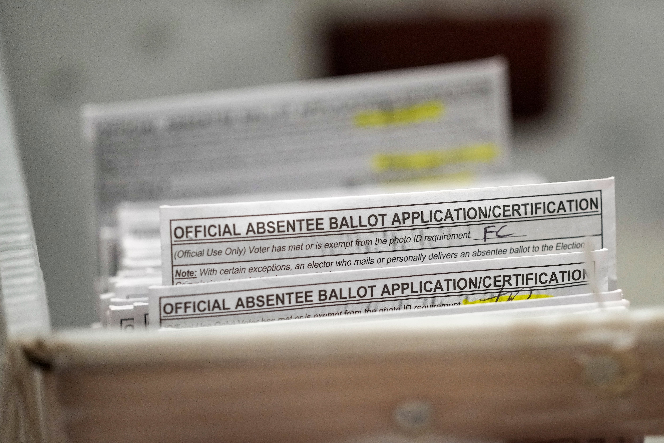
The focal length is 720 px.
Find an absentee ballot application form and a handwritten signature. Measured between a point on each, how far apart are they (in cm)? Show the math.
Absentee ballot application form: pixel (386, 230), depth ≈ 24.3 cm
Handwritten signature: pixel (510, 295), depth ≈ 24.4 cm
Offset in the image plane ≈ 4.8 cm
Depth offset = 24.4 − 24.3 = 0.1 cm
Distance = √(offset in the image plane² + depth offset²) = √(4.8² + 0.1²) = 4.8 cm
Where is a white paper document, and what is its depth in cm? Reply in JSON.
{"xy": [378, 289], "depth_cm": 24.1}
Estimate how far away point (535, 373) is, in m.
0.208
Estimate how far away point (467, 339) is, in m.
0.203
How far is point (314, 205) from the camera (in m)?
0.243
